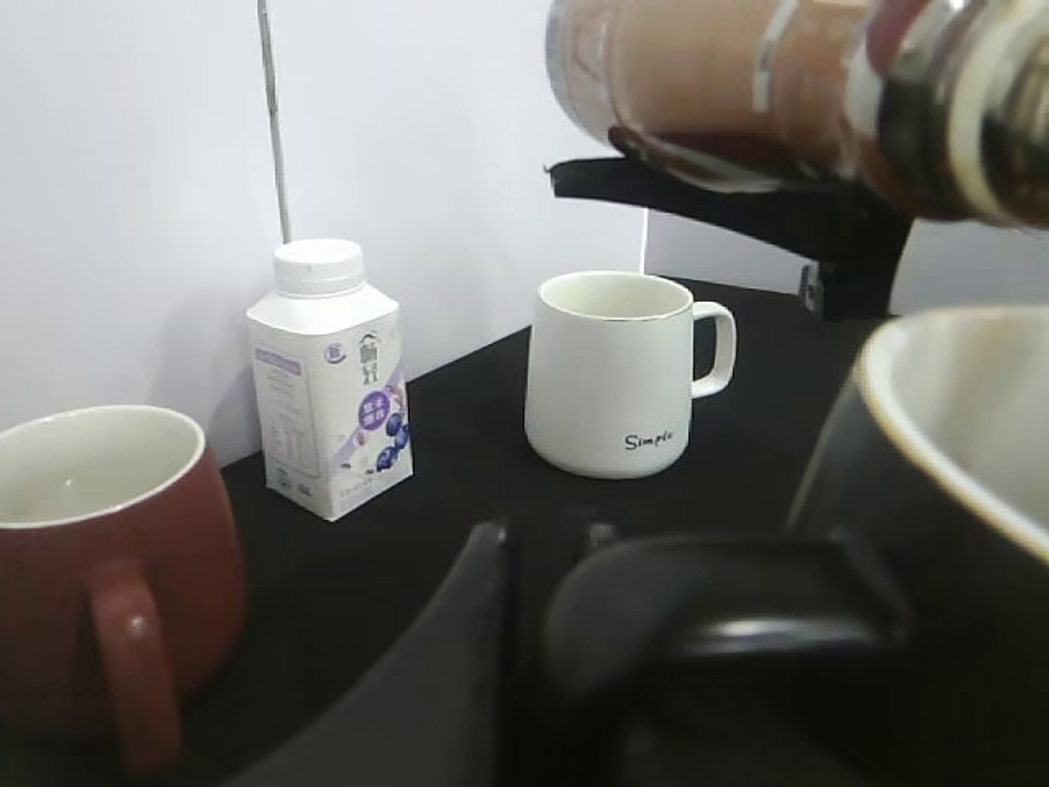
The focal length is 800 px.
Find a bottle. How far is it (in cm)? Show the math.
Location: (325, 335)
Edge pixels: (315, 239), (343, 515)
Size in pixels = √((343 − 315)² + (515 − 239)²) = 277 px
Physical size ≈ 12.9 cm
Distance = focal length × physical size ÷ size in pixels = 800 × 12.9 ÷ 277 = 37.3 cm
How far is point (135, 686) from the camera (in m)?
0.22
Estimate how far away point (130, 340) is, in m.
0.37
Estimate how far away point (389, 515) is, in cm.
38.3
